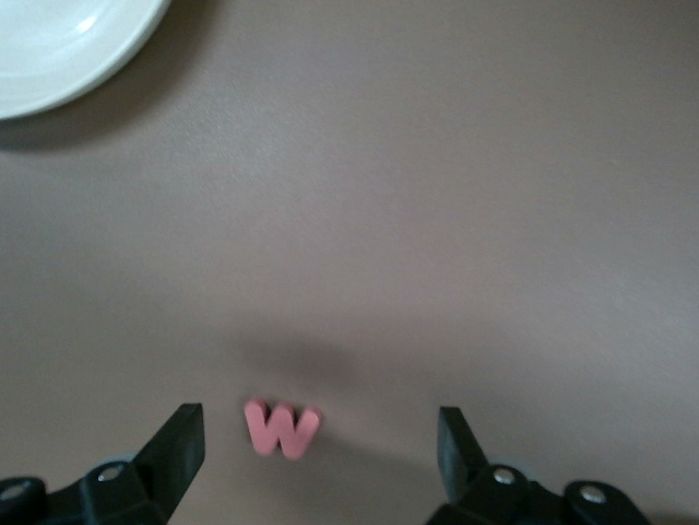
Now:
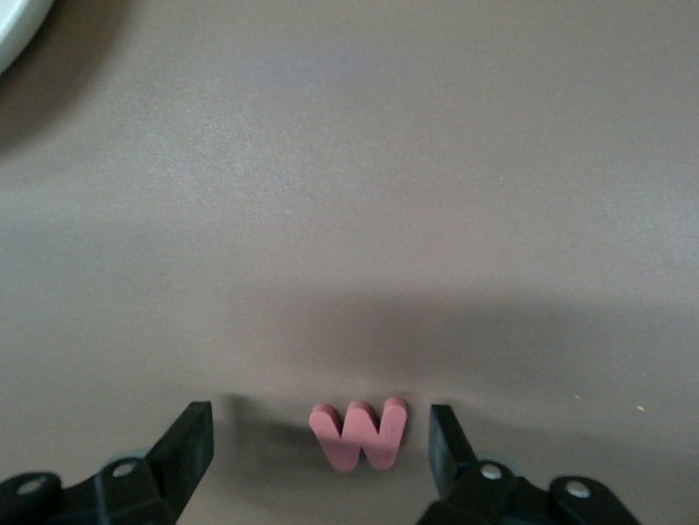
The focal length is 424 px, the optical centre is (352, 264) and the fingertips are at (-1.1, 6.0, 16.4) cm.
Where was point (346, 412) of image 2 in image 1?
[275, 410]
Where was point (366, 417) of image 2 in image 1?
[288, 417]
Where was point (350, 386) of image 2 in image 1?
[283, 392]
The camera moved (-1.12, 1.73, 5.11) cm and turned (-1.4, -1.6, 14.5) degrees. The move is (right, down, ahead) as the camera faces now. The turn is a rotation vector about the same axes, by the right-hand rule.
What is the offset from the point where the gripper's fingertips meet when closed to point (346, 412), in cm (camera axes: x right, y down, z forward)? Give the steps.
Match in image 1: (275, 410)
Lens distortion: small
With the camera's turn undone = (275, 410) rotated by (1.4, 1.6, -14.5) degrees = (325, 411)
Shift in x = 325 - 346 = -21 px
Pixels from centre = 325 - 352 = -27 px
Depth = (focal length * move right - pixels from centre * move ahead) / shift = (424 * (-1.12) - (-27) * 5.11) / (-21) = (-474.88 - (-137.97)) / (-21) = -336.91 / (-21) = 16.0 cm
Right of the camera = (x - centre x) * depth / focal length = (346 - 352) * 16.0 / 424 = -0.2 cm
Down from the camera = (y - centre y) * depth / focal length = (412 - 264) * 16.0 / 424 = 5.6 cm
Offset = (right, down, depth) - fingertips = (-0.2, 5.6, 16.0) - (-1.1, 6.0, 16.4) = (0.9, -0.4, -0.4) cm
Is that point where the fingertips would close? yes
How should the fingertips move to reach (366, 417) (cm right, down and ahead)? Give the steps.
Match in image 1: (288, 417)
Lens distortion: small
With the camera's turn undone = (288, 417) rotated by (1.4, 1.6, -14.5) degrees = (339, 415)
Shift in x = 339 - 366 = -27 px
Pixels from centre = 339 - 352 = -13 px
Depth = (focal length * move right - pixels from centre * move ahead) / shift = (424 * (-1.12) - (-13) * 5.11) / (-27) = (-474.88 - (-66.43)) / (-27) = -408.45 / (-27) = 15.1 cm
Right of the camera = (x - centre x) * depth / focal length = (366 - 352) * 15.1 / 424 = 0.5 cm
Down from the camera = (y - centre y) * depth / focal length = (417 - 264) * 15.1 / 424 = 5.4 cm
Offset = (right, down, depth) - fingertips = (0.5, 5.4, 15.1) - (-1.1, 6.0, 16.4) = (1.6, -0.6, -1.3) cm
Is that point where the fingertips would close? yes
